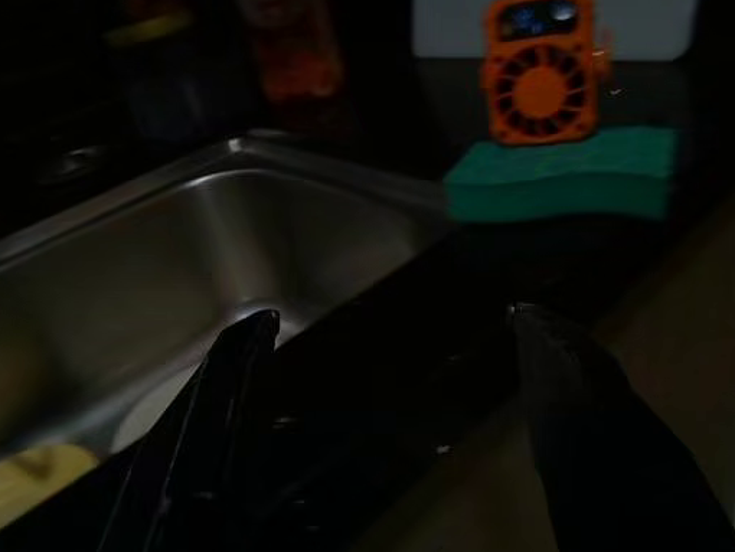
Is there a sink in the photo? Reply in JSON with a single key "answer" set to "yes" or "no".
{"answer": "yes"}

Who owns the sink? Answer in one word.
Unknown

Could you estimate how far the spot at pixel 143,402 is from the camera? I need it in cm. Answer in JSON.
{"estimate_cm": 59.4}

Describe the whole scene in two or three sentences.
A dimly lit counter has a metal sink on the left, with a pale round item and a yellow item partly visible in it. At the upper right, an orange gadget with a fan-like round grille and a small display is by a green spongy block. Two dark gripper fingers reach in from the bottom of the view.

Where along the depth axis is the green sponge seen at 559,176, counting from the camera? I need it in cm. Answer in JSON.
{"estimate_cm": 30.1}

